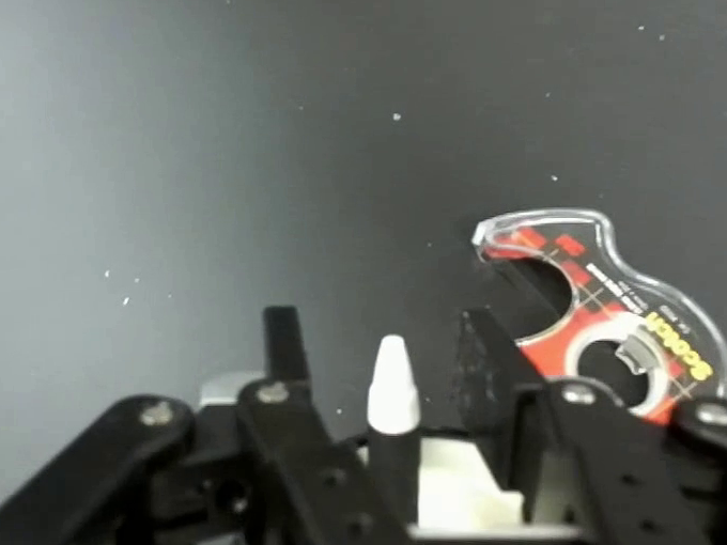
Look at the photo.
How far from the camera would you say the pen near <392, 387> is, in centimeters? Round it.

16

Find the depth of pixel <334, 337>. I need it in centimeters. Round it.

27

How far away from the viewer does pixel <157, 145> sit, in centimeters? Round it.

29

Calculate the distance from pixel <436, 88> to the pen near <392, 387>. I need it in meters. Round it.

0.17

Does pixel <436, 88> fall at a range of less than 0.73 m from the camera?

yes

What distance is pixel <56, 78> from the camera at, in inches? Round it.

12

